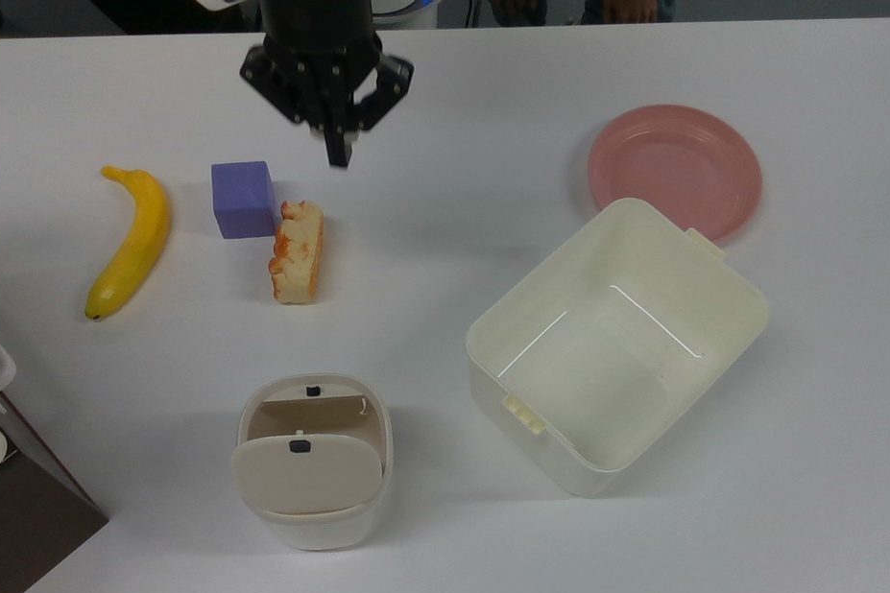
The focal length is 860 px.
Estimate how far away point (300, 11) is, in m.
0.549
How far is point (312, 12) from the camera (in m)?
0.550
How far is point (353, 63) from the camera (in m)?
0.608
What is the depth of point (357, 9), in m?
0.565
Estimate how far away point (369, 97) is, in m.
0.655
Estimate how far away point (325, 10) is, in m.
0.550
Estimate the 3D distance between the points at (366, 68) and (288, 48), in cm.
6.0
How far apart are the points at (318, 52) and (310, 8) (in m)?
0.034
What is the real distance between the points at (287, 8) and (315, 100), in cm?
9.2
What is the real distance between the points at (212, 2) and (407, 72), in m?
0.162
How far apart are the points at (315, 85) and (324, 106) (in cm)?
2.4
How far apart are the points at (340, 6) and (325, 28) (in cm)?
1.7
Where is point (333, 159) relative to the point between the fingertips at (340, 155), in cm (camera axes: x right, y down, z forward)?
-0.4, 0.5, -1.0
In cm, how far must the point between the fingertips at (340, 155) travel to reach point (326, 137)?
3.2
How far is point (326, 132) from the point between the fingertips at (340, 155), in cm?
3.6
